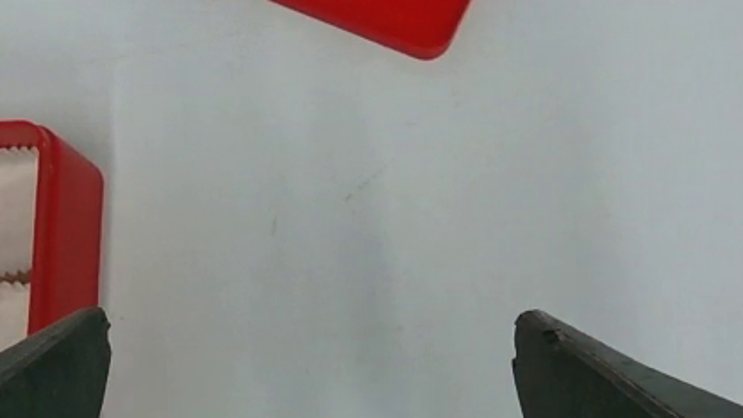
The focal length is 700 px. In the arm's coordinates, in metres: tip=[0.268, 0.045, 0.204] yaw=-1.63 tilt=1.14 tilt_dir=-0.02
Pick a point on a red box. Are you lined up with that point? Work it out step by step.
Red box: pixel (68, 184)
Going straight down, the gripper lands at: (356, 378)
Error right in the picture ≈ -0.126 m
Error up in the picture ≈ 0.087 m
Picture right, in the arm's axes = (cos(yaw), sin(yaw)) = (cos(-1.63), sin(-1.63)) = (-0.059, -0.998)
Picture up, in the arm's axes = (-sin(yaw), cos(yaw)) = (0.998, -0.059)
Move = error right × picture right + error up × picture up = -0.126 × (-0.059, -0.998) + 0.087 × (0.998, -0.059) = (0.094, 0.121) m
Target = tip + move = (0.268, 0.045) + (0.094, 0.121) = (0.362, 0.166) m
Length of the move = √(0.094² + 0.121²) = 0.153 m
Lined up (within 0.02 m)? 0.153 ≥ 0.02, so no
